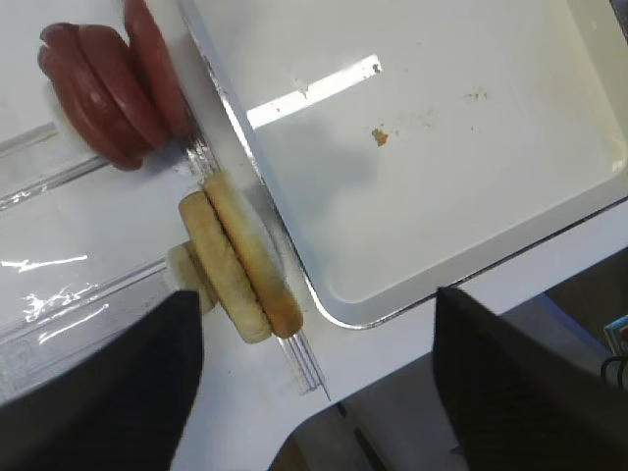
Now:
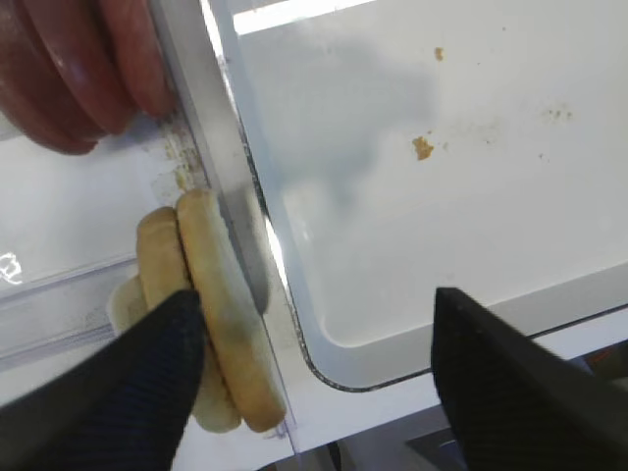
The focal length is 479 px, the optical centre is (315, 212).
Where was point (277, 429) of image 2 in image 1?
[309, 382]
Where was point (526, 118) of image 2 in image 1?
[453, 103]
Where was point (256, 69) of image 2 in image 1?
[247, 100]
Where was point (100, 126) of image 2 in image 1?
[147, 139]
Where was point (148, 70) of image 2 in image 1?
[174, 96]
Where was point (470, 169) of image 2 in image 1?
[419, 147]
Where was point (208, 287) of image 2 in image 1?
[231, 220]
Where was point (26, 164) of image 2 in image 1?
[91, 194]
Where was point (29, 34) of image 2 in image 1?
[98, 84]
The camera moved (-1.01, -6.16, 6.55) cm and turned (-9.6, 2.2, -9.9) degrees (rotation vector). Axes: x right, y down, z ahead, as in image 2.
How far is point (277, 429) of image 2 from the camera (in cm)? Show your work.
Same point in image 1: (309, 382)
Lens distortion: small
With the camera's turn undone = (309, 382) rotated by (9.6, -2.2, 9.9) degrees = (270, 292)
Parallax in y = 292 − 429 = -137 px
Pixels from centre = 292 − 212 = 80 px
Depth = (focal length × move down − pixels from centre × move ahead) / parallax = (479 × (-6.16) − 80 × 6.55) / (-137) = (-2950.64 − 524) / (-137) = -3474.64 / (-137) = 25.4 cm
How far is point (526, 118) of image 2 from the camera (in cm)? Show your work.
Same point in image 1: (453, 103)
Lens distortion: small
With the camera's turn undone = (453, 103) rotated by (9.6, -2.2, 9.9) degrees = (464, 42)
Parallax in y = 42 − 118 = -76 px
Pixels from centre = 42 − 212 = -170 px
Depth = (focal length × move down − pixels from centre × move ahead) / parallax = (479 × (-6.16) − (-170) × 6.55) / (-76) = (-2950.64 − (-1113.5)) / (-76) = -1837.14 / (-76) = 24.2 cm
